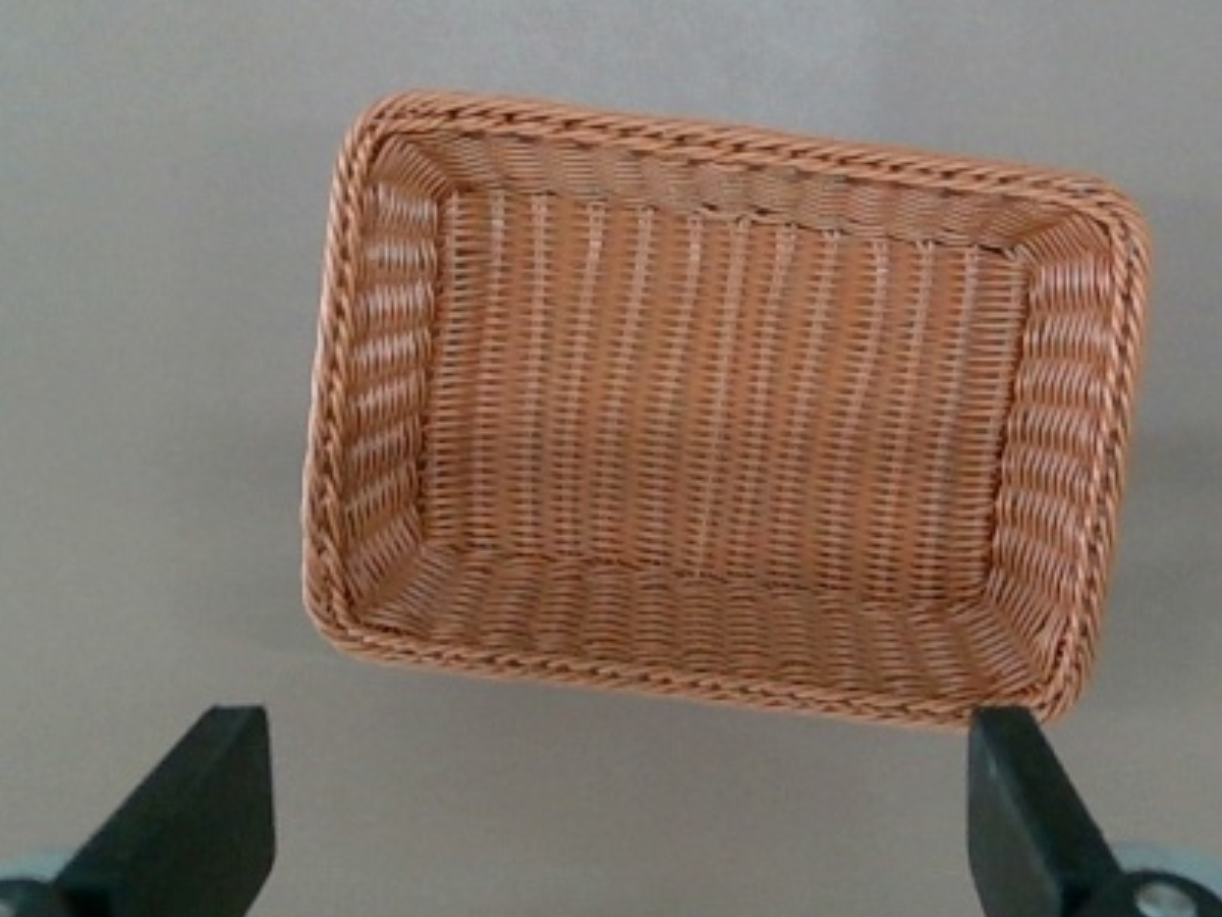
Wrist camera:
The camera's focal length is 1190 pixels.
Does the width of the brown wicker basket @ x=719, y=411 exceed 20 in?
No.
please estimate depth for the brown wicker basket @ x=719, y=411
Depth: 22.0 in.
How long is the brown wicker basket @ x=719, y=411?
Approximately 13.4 in.
